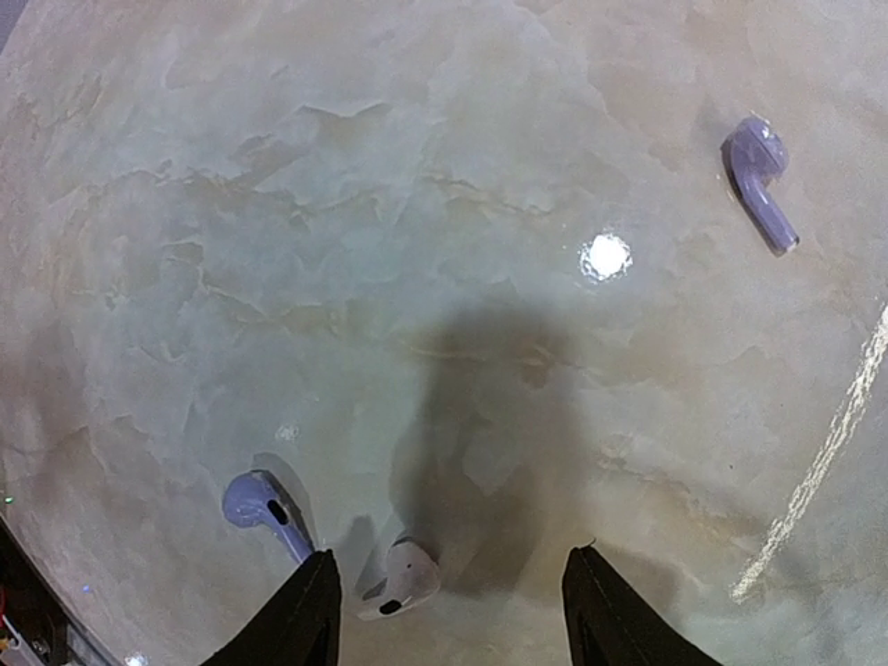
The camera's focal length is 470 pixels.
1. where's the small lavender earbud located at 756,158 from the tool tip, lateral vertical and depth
Right 71mm / up 86mm / forward 33mm.
